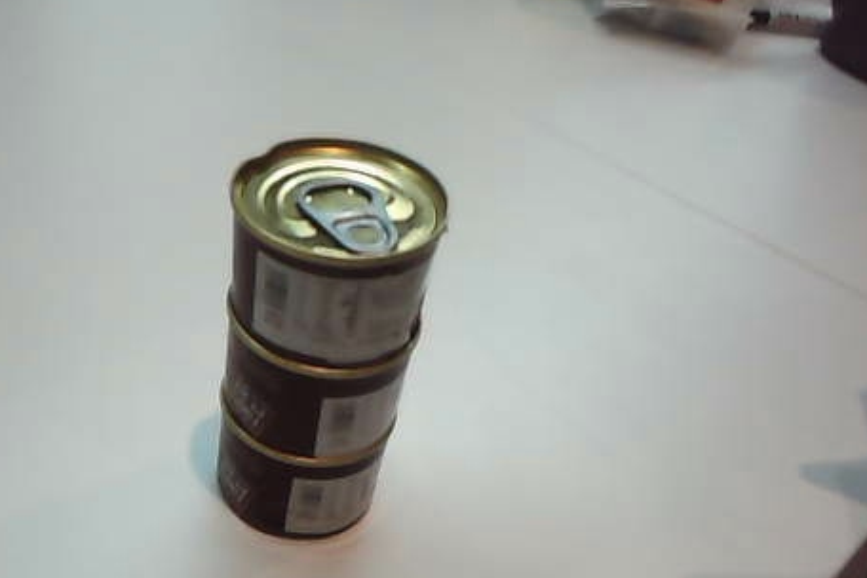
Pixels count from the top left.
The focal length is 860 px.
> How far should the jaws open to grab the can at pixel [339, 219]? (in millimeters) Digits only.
48
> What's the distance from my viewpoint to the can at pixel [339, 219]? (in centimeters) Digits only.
20.9
